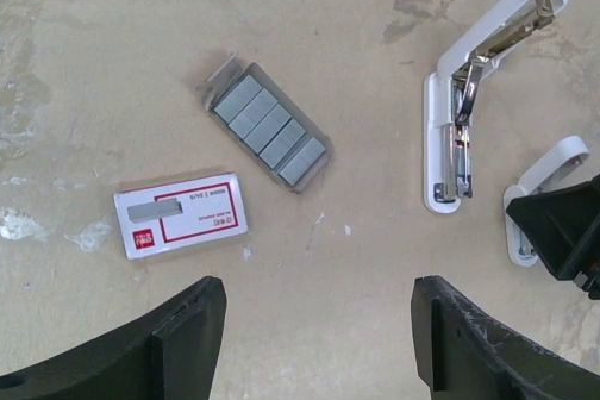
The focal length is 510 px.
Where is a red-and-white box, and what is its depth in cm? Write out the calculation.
Location: (177, 214)
Edges: (121, 227), (242, 201)
Size in the image = √((242 - 121)² + (227 - 201)²) = 124 px
Actual size ≈ 6.7 cm
Distance from the camera = focal length × actual size / size in the image = 510 × 6.7 / 124 = 27.6 cm
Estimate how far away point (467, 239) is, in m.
0.395
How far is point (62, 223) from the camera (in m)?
0.276
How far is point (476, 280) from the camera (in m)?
0.397
